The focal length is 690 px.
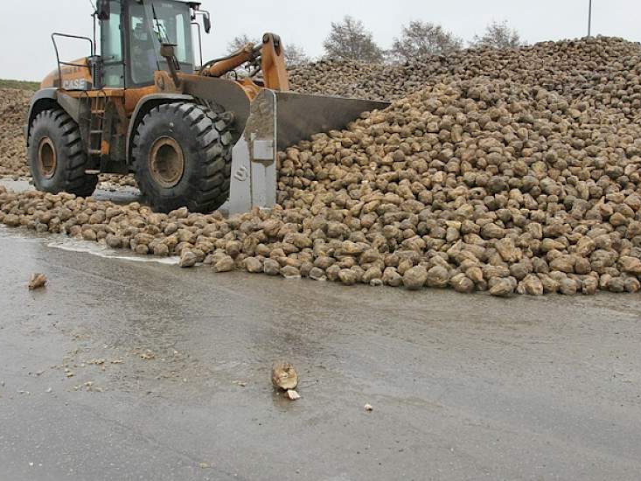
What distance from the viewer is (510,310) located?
4264mm

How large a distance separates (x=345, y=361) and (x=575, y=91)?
34.0 feet

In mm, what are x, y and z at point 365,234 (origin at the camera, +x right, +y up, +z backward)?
(353, 44, -5337)

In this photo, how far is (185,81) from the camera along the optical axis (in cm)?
749

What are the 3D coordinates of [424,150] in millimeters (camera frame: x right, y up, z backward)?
(949, 817, -6246)

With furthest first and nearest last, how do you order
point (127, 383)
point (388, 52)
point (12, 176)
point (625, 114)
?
point (388, 52)
point (12, 176)
point (625, 114)
point (127, 383)

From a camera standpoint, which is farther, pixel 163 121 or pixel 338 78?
pixel 338 78

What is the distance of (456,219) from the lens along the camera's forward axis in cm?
527

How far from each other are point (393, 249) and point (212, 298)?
1453mm

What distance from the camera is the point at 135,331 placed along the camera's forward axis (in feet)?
12.6

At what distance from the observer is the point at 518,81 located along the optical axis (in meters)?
13.3

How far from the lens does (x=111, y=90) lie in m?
8.09

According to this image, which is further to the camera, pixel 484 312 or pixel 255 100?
pixel 255 100

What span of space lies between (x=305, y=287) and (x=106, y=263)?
1.75m

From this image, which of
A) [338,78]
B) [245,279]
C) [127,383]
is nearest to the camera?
[127,383]

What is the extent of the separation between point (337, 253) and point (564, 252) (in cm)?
169

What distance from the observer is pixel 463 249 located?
4.97m

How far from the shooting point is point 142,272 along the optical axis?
5.23m

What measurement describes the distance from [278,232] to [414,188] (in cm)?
119

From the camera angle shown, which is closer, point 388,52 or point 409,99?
point 409,99

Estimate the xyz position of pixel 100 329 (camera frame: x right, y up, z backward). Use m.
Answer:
(-1.21, -0.49, -3.85)

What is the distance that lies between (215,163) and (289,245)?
1.82 metres

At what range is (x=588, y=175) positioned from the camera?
580 cm
